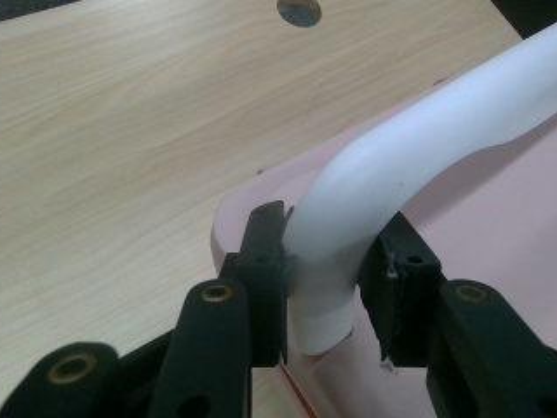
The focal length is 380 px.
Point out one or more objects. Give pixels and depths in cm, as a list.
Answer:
- white handle [441, 131]: 9.2 cm

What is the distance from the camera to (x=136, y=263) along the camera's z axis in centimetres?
29.3

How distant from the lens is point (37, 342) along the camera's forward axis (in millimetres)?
265

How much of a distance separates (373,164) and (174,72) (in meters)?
0.312

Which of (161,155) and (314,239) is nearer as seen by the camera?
(314,239)

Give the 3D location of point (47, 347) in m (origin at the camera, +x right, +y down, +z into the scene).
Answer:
(-0.160, 0.096, 0.265)

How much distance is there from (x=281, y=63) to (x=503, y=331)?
359 mm

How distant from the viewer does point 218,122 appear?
34.4 centimetres

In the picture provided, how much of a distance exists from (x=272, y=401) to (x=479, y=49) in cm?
44.2

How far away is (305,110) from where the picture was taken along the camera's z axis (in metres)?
0.366

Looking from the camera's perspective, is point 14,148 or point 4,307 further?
point 14,148

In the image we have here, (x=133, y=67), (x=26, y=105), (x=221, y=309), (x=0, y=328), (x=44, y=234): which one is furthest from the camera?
(x=133, y=67)

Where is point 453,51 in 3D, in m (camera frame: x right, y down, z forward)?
(0.203, -0.183, 0.431)

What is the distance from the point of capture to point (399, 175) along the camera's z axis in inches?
3.55

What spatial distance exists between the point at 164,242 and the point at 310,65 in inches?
8.98

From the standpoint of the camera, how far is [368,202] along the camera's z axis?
0.292ft

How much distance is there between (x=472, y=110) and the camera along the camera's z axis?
9.4 centimetres

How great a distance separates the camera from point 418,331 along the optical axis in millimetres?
81
